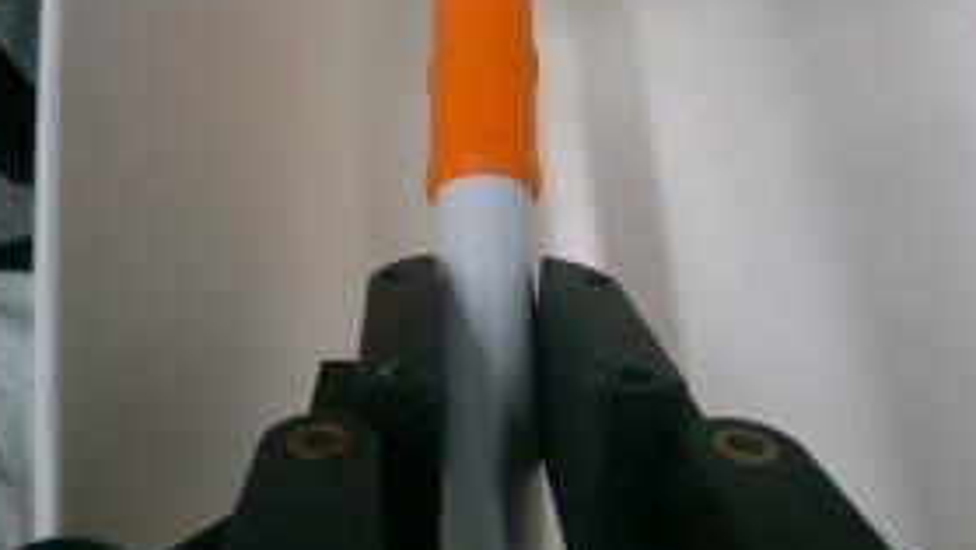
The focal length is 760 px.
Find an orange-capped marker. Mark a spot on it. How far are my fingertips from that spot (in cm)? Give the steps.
Where the fingertips would meet: at (472, 307), depth ~ 11.2 cm
Orange-capped marker: at (481, 68), depth ~ 12.2 cm
Forward = object depth - fingertip depth = 12.2 - 11.2 = 1.0 cm
Right of the fingertips ~ 0.2 cm
Down from the fingertips ~ -3.8 cm
Straight-line distance = sqrt(forward**2 + right**2 + down**2) = sqrt(1.0**2 + 0.2**2 + (-3.8)**2) = 3.9 cm
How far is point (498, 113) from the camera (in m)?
0.12
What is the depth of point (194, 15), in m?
0.10
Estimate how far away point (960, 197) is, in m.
0.17
